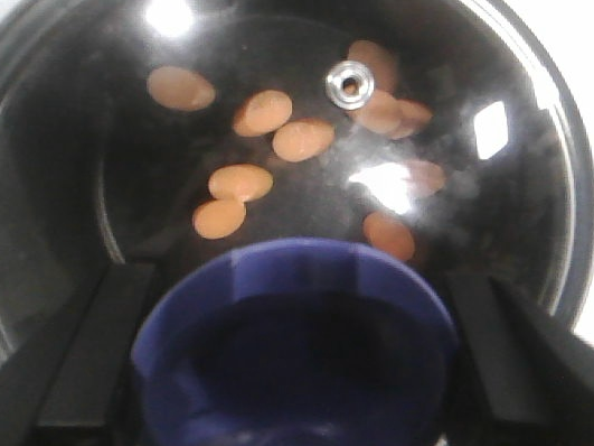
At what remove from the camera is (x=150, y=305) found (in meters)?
0.10

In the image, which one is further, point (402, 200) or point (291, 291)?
point (402, 200)

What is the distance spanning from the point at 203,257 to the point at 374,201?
0.262ft

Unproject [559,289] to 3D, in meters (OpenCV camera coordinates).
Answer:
(0.078, 0.020, 0.167)

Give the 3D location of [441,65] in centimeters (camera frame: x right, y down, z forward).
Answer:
(5.4, -5.9, 20.3)

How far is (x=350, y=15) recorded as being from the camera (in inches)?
7.76

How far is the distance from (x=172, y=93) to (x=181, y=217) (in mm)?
54

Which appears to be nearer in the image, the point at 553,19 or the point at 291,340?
the point at 291,340

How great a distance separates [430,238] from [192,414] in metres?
0.17

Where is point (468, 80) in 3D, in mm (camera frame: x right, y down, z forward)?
(61, -51, 194)

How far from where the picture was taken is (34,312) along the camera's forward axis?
0.18 meters

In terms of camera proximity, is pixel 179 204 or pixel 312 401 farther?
pixel 179 204

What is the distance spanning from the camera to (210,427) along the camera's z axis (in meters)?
0.09

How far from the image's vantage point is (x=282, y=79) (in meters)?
0.23

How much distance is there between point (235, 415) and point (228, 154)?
0.15 meters

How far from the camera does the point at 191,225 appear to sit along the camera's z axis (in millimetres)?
241

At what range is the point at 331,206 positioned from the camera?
244 millimetres

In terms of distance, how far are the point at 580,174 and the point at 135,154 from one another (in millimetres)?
166

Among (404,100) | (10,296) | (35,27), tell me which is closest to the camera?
(35,27)

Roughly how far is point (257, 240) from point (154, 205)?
4.7 cm

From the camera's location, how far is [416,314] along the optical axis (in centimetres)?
9.2

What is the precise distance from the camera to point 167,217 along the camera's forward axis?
23.9 cm

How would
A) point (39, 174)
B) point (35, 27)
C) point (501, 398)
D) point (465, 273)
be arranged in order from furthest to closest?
1. point (39, 174)
2. point (35, 27)
3. point (465, 273)
4. point (501, 398)
